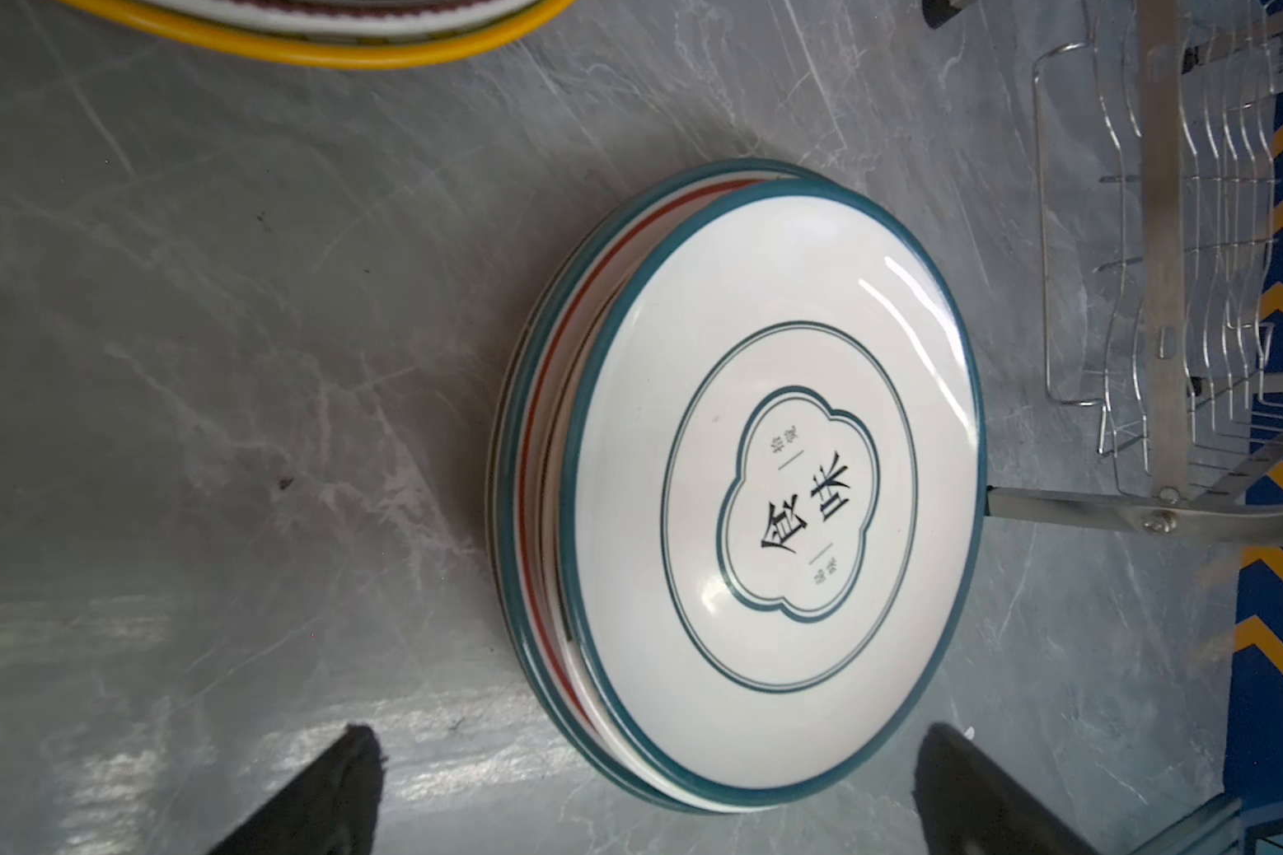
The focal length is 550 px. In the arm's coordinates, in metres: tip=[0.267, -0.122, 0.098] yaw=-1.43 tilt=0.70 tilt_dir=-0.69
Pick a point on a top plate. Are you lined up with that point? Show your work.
Top plate: pixel (774, 456)
Going straight down, the gripper lands at: (550, 655)
Gap right in the image ≈ 0.080 m
Gap up in the image ≈ 0.043 m
Image right, in the arm's axes = (cos(yaw), sin(yaw)) = (cos(-1.43), sin(-1.43)) = (0.140, -0.990)
Image up, in the arm's axes = (-sin(yaw), cos(yaw)) = (0.990, 0.140)
Move = gap right · image right + gap up · image up = 0.080 · (0.140, -0.990) + 0.043 · (0.990, 0.140) = (0.054, -0.073) m
Goal = tip + move = (0.267, -0.122) + (0.054, -0.073) = (0.321, -0.195) m
Distance to move = √(0.054² + (-0.073)²) = 0.091 m
Lined up (within 0.02 m)? 0.091 ≥ 0.02, so no
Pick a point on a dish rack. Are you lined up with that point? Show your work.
Dish rack: pixel (1175, 65)
Going straight down, the gripper lands at: (550, 655)
Gap right in the image ≈ 0.217 m
Gap up in the image ≈ 0.173 m
Image right, in the arm's axes = (cos(yaw), sin(yaw)) = (cos(-1.43), sin(-1.43)) = (0.140, -0.990)
Image up, in the arm's axes = (-sin(yaw), cos(yaw)) = (0.990, 0.140)
Move = gap right · image right + gap up · image up = 0.217 · (0.140, -0.990) + 0.173 · (0.990, 0.140) = (0.202, -0.191) m
Goal = tip + move = (0.267, -0.122) + (0.202, -0.191) = (0.469, -0.313) m
Distance to move = √(0.202² + (-0.191)²) = 0.278 m
Lined up (within 0.02 m)? 0.278 ≥ 0.02, so no
